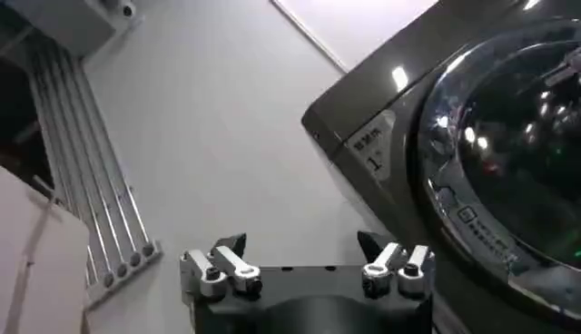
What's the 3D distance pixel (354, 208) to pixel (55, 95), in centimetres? roughly 244 cm
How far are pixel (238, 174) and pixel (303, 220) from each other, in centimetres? The distance is about 44 cm.
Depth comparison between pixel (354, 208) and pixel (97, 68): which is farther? That would be pixel (97, 68).
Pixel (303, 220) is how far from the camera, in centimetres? Roughly 145 cm from the viewpoint.
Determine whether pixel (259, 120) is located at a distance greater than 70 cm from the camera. Yes.
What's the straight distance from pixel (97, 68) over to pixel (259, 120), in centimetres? Close to 151 cm.
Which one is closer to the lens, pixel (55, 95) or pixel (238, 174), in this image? The closer one is pixel (238, 174).
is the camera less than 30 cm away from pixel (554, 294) No.
